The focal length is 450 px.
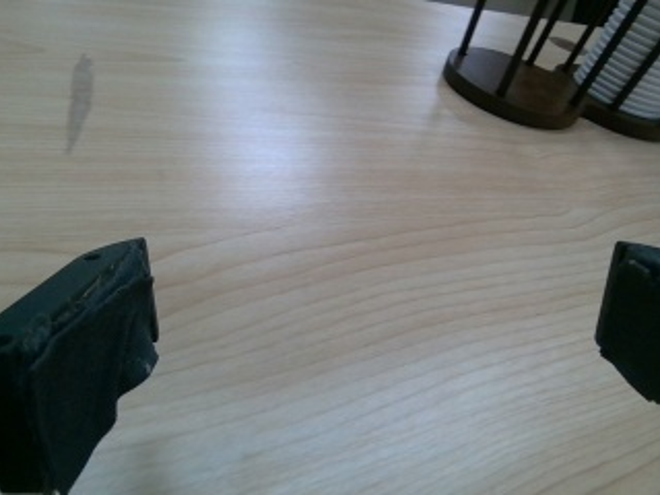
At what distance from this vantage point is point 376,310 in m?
0.163

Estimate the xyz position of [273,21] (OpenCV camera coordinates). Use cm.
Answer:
(-4.3, -17.2, 34.0)

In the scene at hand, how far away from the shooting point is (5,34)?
241mm

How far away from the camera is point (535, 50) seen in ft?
1.185

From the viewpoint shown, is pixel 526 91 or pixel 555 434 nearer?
pixel 555 434

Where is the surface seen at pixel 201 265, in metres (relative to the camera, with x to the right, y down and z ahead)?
(-0.046, 0.006, 0.159)

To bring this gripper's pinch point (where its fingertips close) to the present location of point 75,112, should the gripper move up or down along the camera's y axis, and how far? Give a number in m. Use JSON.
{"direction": "up", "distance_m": 0.065}

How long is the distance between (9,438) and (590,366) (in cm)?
17.8

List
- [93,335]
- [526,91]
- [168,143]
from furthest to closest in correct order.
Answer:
[526,91]
[168,143]
[93,335]

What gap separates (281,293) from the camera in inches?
6.24

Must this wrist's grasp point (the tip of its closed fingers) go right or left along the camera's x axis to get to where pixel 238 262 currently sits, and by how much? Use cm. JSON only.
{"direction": "left", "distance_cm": 4.3}

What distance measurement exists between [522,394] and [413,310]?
1.82 inches

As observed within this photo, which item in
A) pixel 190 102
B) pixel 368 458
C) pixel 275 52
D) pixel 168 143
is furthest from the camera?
pixel 275 52

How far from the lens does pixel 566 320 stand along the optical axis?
18.1 cm

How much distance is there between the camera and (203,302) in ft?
0.489

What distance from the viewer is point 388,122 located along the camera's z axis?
26.7cm

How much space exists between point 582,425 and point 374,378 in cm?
7.2

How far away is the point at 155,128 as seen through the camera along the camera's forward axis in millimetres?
211

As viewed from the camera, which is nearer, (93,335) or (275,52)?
(93,335)

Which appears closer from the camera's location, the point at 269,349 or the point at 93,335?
the point at 93,335

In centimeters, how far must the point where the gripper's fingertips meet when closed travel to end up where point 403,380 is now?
5.4

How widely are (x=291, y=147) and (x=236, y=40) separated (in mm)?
126

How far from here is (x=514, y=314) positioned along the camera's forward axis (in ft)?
0.580

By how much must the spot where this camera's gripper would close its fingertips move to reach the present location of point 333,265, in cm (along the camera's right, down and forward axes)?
(-0.9, 0.5, 6.3)

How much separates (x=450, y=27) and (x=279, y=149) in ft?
1.005

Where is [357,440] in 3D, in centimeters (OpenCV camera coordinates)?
(0.8, 5.5, 12.7)

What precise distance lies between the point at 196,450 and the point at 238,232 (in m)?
0.083
